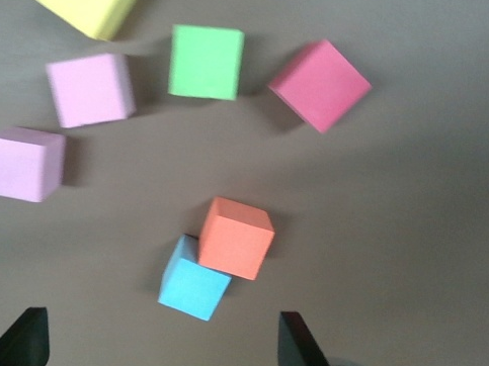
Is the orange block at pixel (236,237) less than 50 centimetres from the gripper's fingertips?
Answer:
Yes
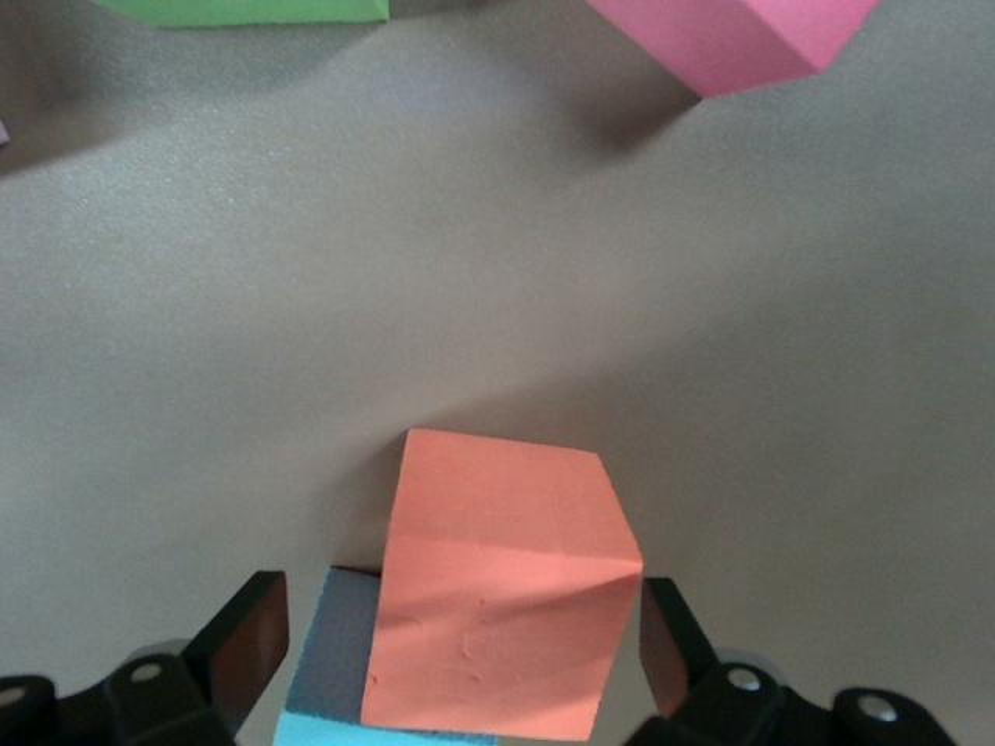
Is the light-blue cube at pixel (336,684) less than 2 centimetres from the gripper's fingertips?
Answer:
No
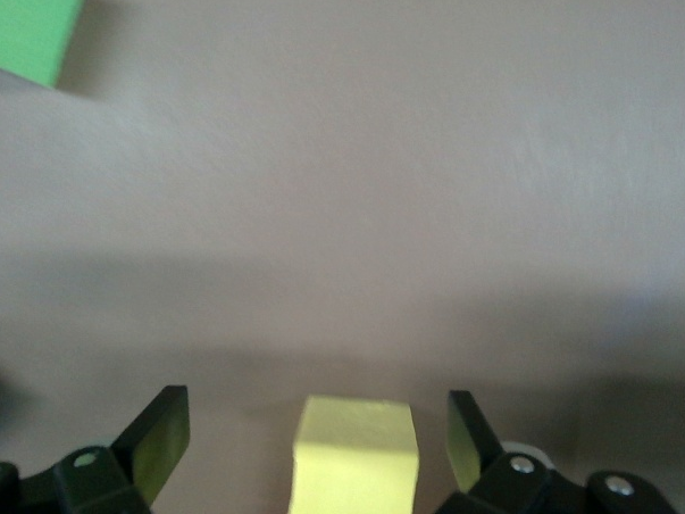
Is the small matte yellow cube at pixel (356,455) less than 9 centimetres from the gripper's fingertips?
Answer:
Yes
